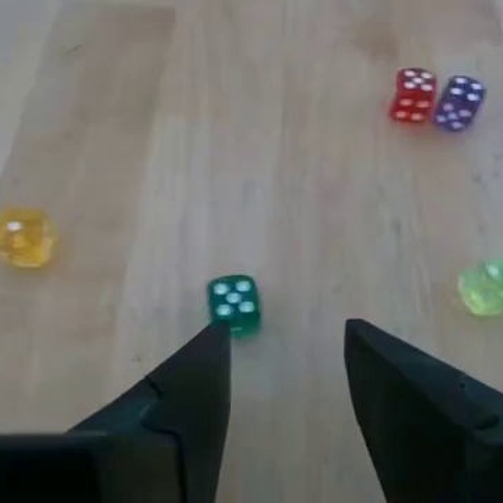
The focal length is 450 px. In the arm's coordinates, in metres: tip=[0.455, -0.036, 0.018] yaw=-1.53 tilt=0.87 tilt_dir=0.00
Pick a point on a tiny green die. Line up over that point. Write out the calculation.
Tiny green die: at (235, 303)
Going straight down, the gripper lands at: (278, 357)
Offset right in the image ≈ -0.013 m
Offset up in the image ≈ 0.011 m
Image right, in the arm's axes = (cos(yaw), sin(yaw)) = (cos(-1.53), sin(-1.53)) = (0.041, -0.999)
Image up, in the arm's axes = (-sin(yaw), cos(yaw)) = (0.999, 0.041)
Move = offset right * image right + offset up * image up = -0.013 * (0.041, -0.999) + 0.011 * (0.999, 0.041) = (0.010, 0.013) m
New position = tip + move = (0.455, -0.036) + (0.010, 0.013) = (0.465, -0.023) m
Distance to move = sqrt(0.010^2 + 0.013^2) = 0.016 m
Already lined up (within 0.02 m)? 0.016 < 0.02, so yes
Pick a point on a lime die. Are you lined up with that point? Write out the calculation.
Lime die: at (492, 285)
Going straight down, the gripper lands at: (278, 357)
Offset right in the image ≈ 0.059 m
Offset up in the image ≈ 0.018 m
Image right, in the arm's axes = (cos(yaw), sin(yaw)) = (cos(-1.53), sin(-1.53)) = (0.041, -0.999)
Image up, in the arm's axes = (-sin(yaw), cos(yaw)) = (0.999, 0.041)
Move = offset right * image right + offset up * image up = 0.059 * (0.041, -0.999) + 0.018 * (0.999, 0.041) = (0.020, -0.058) m
New position = tip + move = (0.455, -0.036) + (0.020, -0.058) = (0.475, -0.094) m
Distance to move = sqrt(0.020^2 + (-0.058)^2) = 0.061 m
Lined up (within 0.02 m)? 0.061 >= 0.02, so no
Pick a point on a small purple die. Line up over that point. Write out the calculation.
Small purple die: at (458, 101)
Going straight down, the gripper lands at: (278, 357)
Offset right in the image ≈ 0.062 m
Offset up in the image ≈ 0.084 m
Image right, in the arm's axes = (cos(yaw), sin(yaw)) = (cos(-1.53), sin(-1.53)) = (0.041, -0.999)
Image up, in the arm's axes = (-sin(yaw), cos(yaw)) = (0.999, 0.041)
Move = offset right * image right + offset up * image up = 0.062 * (0.041, -0.999) + 0.084 * (0.999, 0.041) = (0.086, -0.058) m
New position = tip + move = (0.455, -0.036) + (0.086, -0.058) = (0.541, -0.094) m
Distance to move = sqrt(0.086^2 + (-0.058)^2) = 0.104 m
Already lined up (within 0.02 m)? 0.104 >= 0.02, so no
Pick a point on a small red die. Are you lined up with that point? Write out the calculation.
Small red die: at (412, 95)
Going straight down, the gripper lands at: (278, 357)
Offset right in the image ≈ 0.048 m
Offset up in the image ≈ 0.086 m
Image right, in the arm's axes = (cos(yaw), sin(yaw)) = (cos(-1.53), sin(-1.53)) = (0.041, -0.999)
Image up, in the arm's axes = (-sin(yaw), cos(yaw)) = (0.999, 0.041)
Move = offset right * image right + offset up * image up = 0.048 * (0.041, -0.999) + 0.086 * (0.999, 0.041) = (0.088, -0.044) m
New position = tip + move = (0.455, -0.036) + (0.088, -0.044) = (0.543, -0.080) m
Distance to move = sqrt(0.088^2 + (-0.044)^2) = 0.098 m
Lined up (within 0.02 m)? 0.098 >= 0.02, so no
